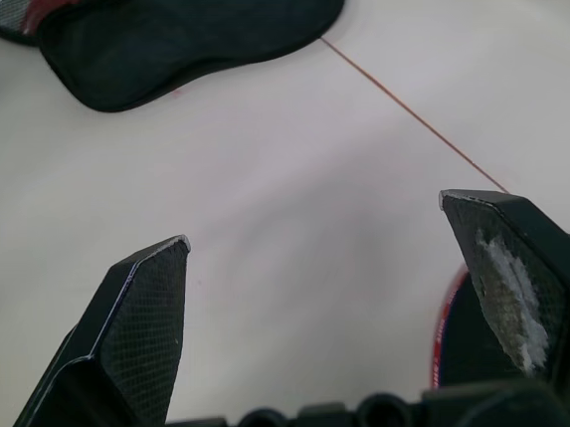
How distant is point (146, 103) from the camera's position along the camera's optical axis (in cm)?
29.0

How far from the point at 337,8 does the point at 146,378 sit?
37.8cm

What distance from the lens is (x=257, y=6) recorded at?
14.04 inches

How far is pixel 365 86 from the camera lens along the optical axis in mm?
324

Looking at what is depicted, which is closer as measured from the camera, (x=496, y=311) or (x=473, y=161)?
(x=496, y=311)

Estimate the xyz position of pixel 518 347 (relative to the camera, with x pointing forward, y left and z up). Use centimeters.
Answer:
(7.2, -4.3, -2.5)

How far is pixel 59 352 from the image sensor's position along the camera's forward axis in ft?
0.20

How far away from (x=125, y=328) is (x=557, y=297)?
6.9 cm

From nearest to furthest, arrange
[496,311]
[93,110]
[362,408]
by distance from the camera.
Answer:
[362,408] → [496,311] → [93,110]

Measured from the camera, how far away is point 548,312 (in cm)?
6.3

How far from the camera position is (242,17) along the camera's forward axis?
0.35 meters

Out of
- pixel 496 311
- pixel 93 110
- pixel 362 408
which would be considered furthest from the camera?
pixel 93 110

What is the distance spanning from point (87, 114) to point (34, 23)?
0.12 m

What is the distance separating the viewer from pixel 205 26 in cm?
33.5

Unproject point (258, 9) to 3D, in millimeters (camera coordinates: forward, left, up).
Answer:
(354, 25, 186)

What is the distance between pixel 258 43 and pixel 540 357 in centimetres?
32.2

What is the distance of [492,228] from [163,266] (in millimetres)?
68

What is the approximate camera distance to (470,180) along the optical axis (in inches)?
11.10

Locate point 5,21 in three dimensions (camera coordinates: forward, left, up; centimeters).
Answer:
(32.1, 23.6, 16.2)

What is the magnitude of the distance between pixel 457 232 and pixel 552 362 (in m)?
0.04

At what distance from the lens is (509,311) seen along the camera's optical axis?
2.90 inches

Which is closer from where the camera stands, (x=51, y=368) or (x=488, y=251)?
(x=51, y=368)
